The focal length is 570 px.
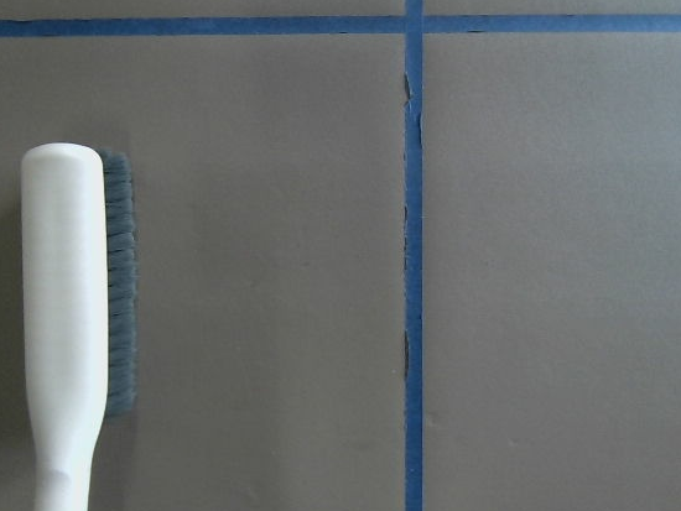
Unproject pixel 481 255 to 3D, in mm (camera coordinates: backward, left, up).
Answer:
(-331, -81, 0)

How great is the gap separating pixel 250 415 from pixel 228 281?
0.078 meters

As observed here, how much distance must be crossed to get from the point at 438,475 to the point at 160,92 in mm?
273

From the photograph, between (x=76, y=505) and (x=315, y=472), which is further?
(x=315, y=472)

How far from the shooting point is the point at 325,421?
328 mm

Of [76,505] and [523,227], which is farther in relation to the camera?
[523,227]

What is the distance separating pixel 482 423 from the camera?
0.329m

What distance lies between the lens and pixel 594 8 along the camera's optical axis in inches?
13.19

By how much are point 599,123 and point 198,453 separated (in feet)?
0.983

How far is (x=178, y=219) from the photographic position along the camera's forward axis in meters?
0.329

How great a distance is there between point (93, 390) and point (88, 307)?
0.040 meters

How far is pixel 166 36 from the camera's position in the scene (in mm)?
331

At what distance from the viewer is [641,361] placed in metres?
0.331

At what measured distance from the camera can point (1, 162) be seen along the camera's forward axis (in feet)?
1.079

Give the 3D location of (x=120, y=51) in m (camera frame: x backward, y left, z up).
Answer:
(-0.330, 0.127, 0.118)

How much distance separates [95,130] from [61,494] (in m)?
0.196

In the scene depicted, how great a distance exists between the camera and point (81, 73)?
0.330 metres

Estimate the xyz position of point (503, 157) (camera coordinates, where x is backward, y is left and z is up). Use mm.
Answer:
(-333, -94, 56)

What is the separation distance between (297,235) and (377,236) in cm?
4.6

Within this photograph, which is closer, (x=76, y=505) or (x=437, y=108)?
(x=76, y=505)

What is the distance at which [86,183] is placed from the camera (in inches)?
10.81
